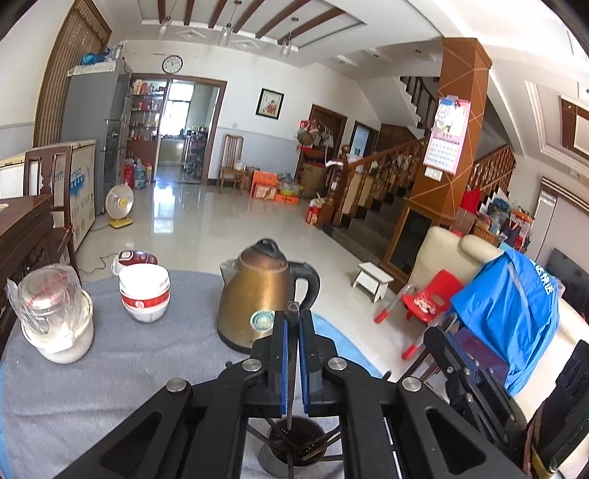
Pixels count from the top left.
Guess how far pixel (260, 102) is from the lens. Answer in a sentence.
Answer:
Measured from the camera, pixel (260, 102) is 4088 millimeters away.
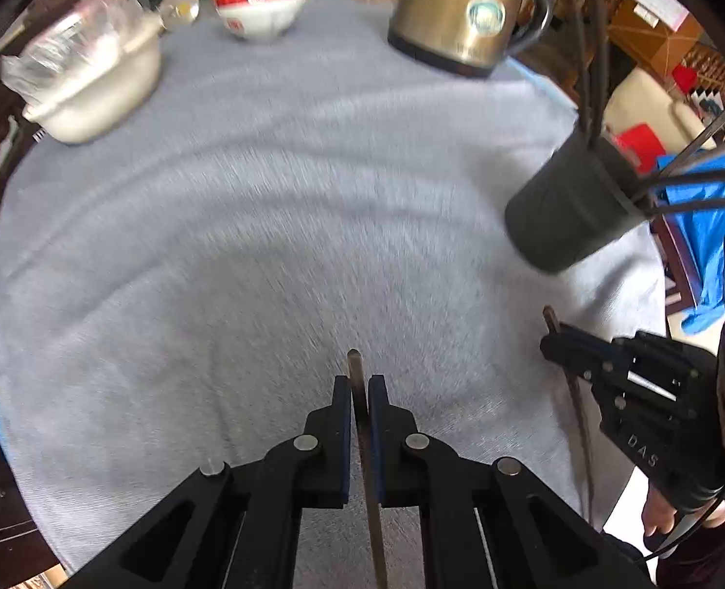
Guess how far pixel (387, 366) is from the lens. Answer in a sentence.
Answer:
Measured from the camera, pixel (387, 366) is 153 millimeters away.
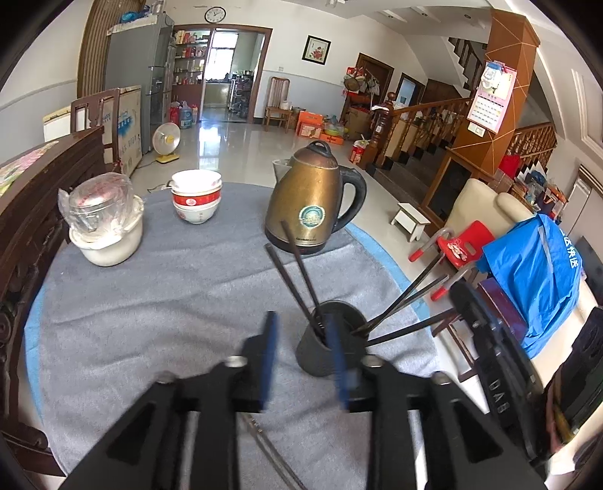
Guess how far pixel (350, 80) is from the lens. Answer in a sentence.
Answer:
Measured from the camera, pixel (350, 80) is 3642 millimeters away.
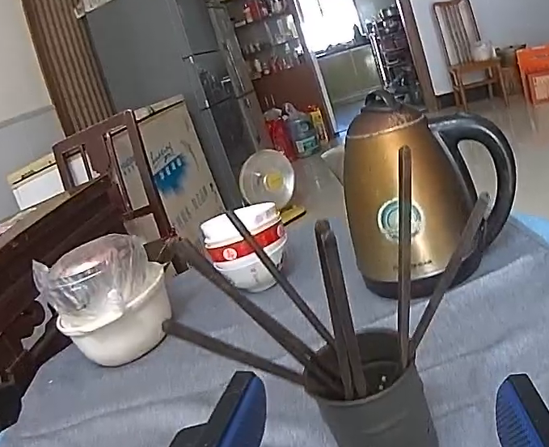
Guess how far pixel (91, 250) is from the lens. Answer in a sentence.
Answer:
Measured from the camera, pixel (91, 250) is 675 millimeters away.
